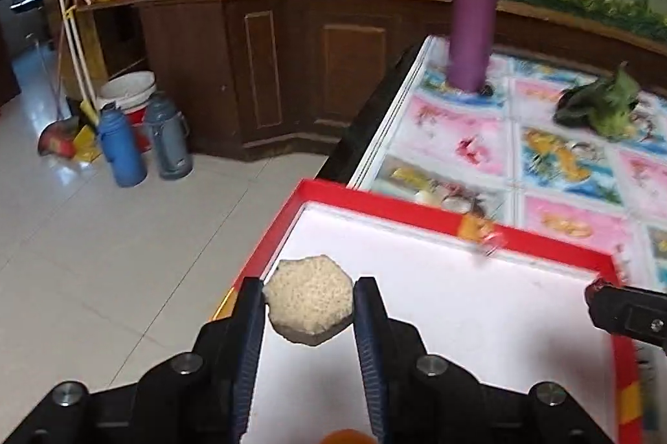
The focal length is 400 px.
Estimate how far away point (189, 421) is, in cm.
6.6
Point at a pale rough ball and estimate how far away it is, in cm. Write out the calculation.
Position in the image: (308, 294)
Edges: (304, 258), (316, 344)
Size in pixels = √((316 - 304)² + (344 - 258)²) = 87 px
Physical size ≈ 2.7 cm
Distance from the camera = focal length × physical size / size in pixels = 400 × 2.7 / 87 = 12.4 cm
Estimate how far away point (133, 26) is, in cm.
175.9
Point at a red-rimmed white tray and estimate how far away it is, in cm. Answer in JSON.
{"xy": [509, 317], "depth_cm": 22.7}
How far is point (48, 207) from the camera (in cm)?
147.3
